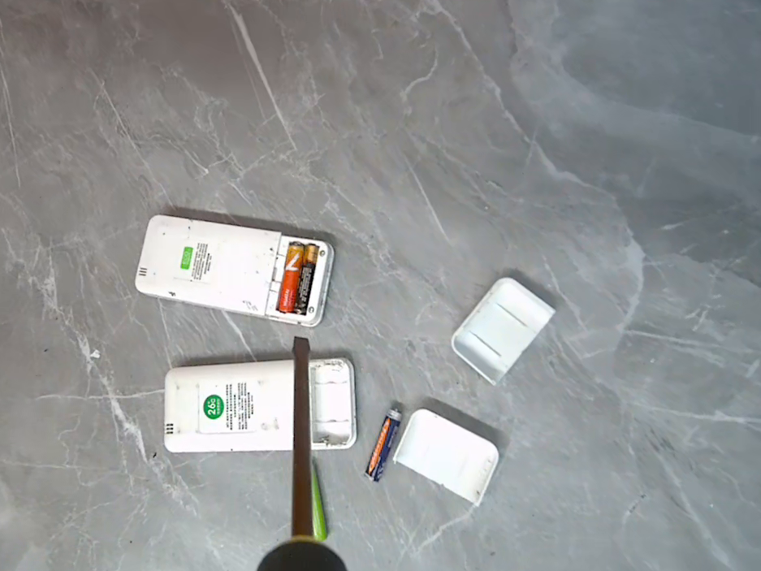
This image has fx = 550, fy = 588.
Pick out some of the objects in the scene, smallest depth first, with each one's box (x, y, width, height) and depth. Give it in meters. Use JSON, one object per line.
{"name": "white plastic battery cover", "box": [393, 409, 106, 96], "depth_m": 0.330}
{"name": "white plastic battery cover", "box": [452, 278, 103, 105], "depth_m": 0.338}
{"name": "white plastic battery cover", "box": [164, 359, 193, 93], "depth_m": 0.355}
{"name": "white plastic battery cover", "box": [135, 215, 198, 112], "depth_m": 0.377}

